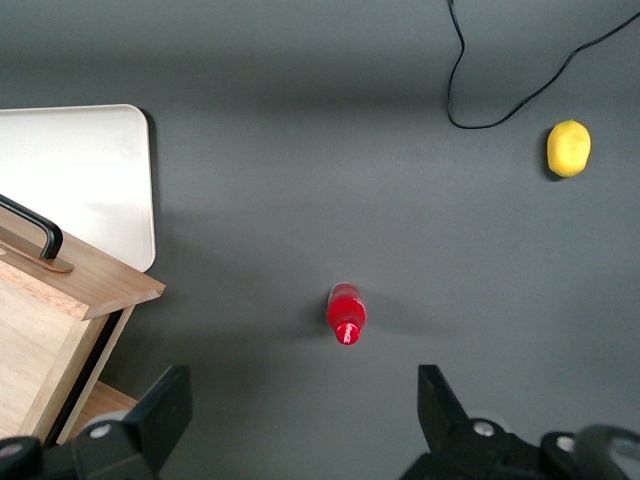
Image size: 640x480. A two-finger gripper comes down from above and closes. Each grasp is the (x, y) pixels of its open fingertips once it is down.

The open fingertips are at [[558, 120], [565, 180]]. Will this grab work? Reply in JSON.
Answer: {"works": true}

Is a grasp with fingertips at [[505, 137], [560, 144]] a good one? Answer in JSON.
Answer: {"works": false, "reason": "finger_hits_object"}

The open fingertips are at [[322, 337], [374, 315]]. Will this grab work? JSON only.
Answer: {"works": true}

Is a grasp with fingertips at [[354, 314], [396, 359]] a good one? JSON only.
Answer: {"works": false, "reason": "finger_hits_object"}

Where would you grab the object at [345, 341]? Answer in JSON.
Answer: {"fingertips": [[324, 320], [371, 327]]}

